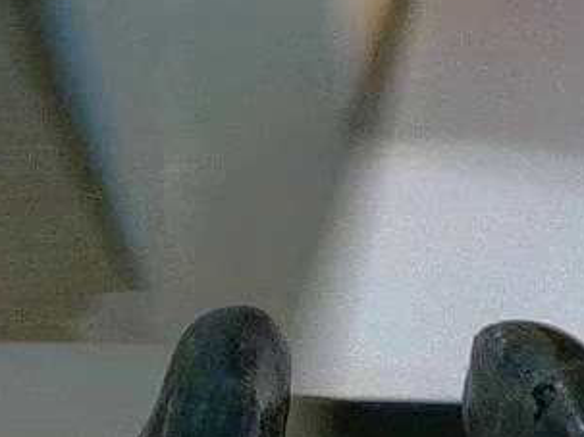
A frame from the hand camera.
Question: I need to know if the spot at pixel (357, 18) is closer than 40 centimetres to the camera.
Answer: Yes.

